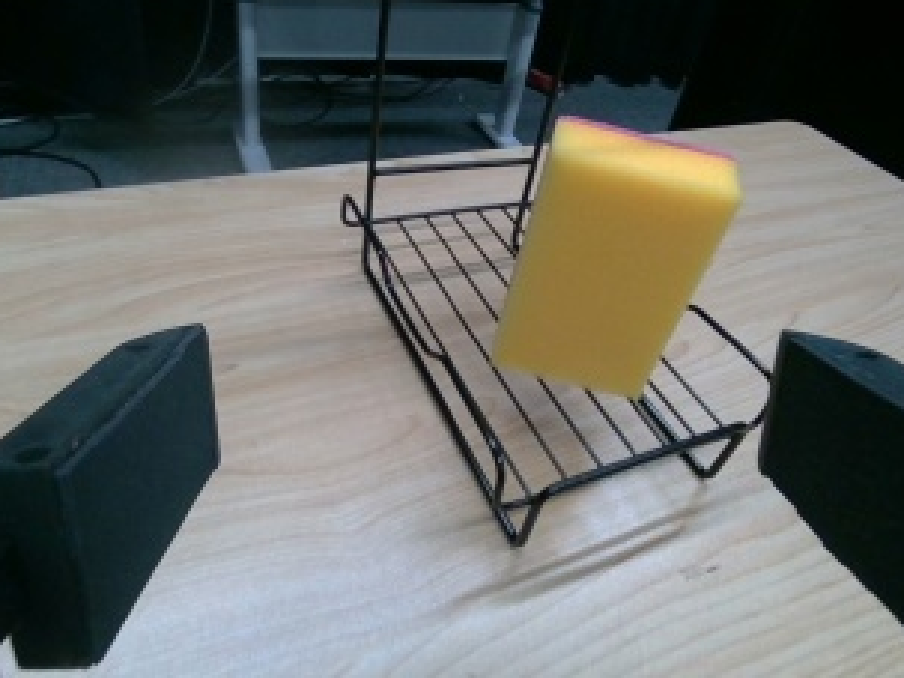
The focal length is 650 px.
How much jaw opening does the yellow sponge require?
Options: 12.0 centimeters | 3.8 centimeters | 6.7 centimeters
6.7 centimeters
Could you work out the distance between the rack at 547,434 and the yellow sponge at 636,201?
Options: 3.5 centimeters | 13.3 centimeters | 25.8 centimeters | 6.8 centimeters
13.3 centimeters
